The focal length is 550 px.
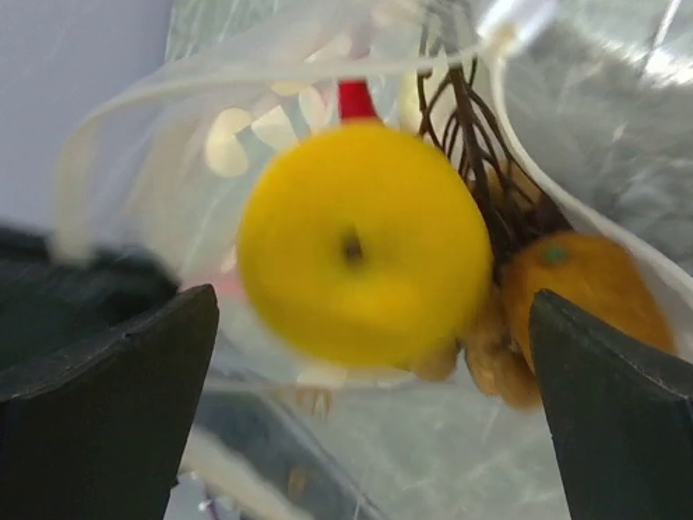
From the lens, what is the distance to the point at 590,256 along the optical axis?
0.16 metres

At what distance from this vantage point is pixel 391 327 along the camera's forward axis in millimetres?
162

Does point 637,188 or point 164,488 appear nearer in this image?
point 164,488

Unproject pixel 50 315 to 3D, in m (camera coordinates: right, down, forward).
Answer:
(-0.067, 0.012, 0.130)

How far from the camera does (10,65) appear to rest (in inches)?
21.98

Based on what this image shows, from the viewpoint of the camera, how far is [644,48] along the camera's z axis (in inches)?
9.57

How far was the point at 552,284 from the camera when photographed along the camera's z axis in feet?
0.55

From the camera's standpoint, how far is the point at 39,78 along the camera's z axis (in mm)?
579

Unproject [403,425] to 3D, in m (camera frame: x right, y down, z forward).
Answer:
(0.040, 0.116, 0.388)

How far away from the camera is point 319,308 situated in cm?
16.3

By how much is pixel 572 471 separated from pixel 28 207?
0.67 m

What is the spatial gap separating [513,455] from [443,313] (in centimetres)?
19.9

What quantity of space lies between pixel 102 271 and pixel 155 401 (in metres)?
0.04

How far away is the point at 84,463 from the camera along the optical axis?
0.09 meters

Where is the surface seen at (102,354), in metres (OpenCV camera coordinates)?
(-0.043, 0.017, 0.101)

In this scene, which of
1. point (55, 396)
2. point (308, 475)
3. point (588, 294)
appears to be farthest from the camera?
point (308, 475)

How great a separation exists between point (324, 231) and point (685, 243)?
0.18 meters

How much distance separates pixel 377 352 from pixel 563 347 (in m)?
0.06

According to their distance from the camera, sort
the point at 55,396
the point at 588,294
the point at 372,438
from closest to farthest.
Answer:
the point at 55,396, the point at 588,294, the point at 372,438

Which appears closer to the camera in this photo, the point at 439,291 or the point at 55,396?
the point at 55,396

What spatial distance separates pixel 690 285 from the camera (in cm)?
23.4

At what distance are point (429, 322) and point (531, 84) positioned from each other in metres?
0.19
